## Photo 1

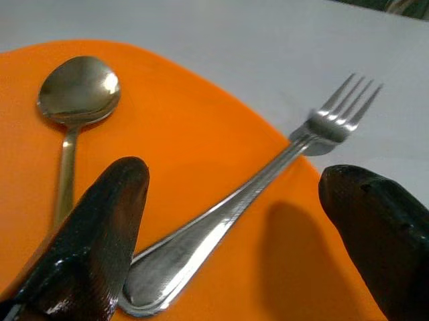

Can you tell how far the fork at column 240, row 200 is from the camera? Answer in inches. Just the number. 4.7
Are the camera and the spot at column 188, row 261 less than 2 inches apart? No
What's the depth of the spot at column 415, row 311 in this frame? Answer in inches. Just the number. 2.4
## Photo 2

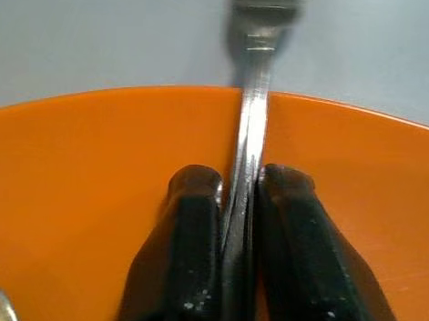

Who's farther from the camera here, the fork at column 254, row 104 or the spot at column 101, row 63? spot at column 101, row 63
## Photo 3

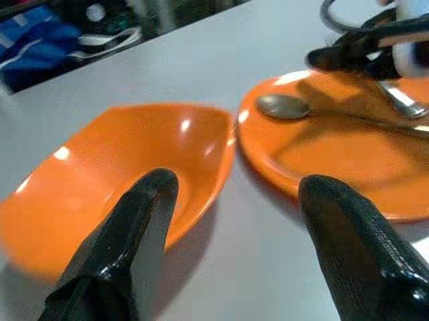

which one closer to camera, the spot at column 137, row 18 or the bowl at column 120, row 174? bowl at column 120, row 174
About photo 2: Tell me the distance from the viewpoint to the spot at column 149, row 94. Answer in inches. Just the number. 4.7
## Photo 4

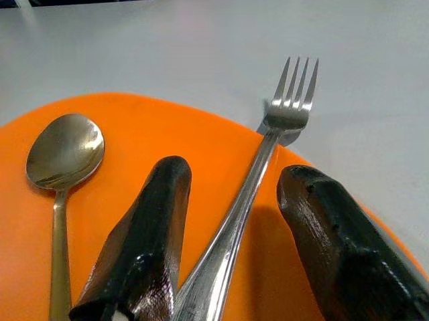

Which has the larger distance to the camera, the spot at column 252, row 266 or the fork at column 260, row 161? fork at column 260, row 161
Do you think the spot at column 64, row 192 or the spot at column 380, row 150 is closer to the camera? spot at column 64, row 192
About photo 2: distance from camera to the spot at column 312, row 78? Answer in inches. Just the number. 5.0
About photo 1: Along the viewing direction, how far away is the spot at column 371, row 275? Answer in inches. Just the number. 2.8
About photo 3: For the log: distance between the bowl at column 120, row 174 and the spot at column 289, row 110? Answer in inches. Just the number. 7.5
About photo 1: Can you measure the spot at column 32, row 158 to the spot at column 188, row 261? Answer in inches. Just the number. 3.4
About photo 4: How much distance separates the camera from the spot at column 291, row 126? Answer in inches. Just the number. 6.2
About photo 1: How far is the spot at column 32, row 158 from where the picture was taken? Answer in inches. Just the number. 4.9
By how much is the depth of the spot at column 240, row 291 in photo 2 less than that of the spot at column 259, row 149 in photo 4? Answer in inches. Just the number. 2.2
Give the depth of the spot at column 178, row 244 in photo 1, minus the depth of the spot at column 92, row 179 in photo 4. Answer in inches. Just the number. -1.5
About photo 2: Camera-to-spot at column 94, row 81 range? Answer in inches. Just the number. 5.2
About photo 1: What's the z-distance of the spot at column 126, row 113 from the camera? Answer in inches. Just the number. 6.1
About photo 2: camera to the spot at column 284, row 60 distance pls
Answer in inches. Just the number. 5.0
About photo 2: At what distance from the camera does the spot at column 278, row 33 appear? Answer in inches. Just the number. 5.0
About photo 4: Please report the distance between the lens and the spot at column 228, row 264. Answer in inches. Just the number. 3.7
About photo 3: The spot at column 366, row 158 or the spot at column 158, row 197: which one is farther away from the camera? spot at column 366, row 158
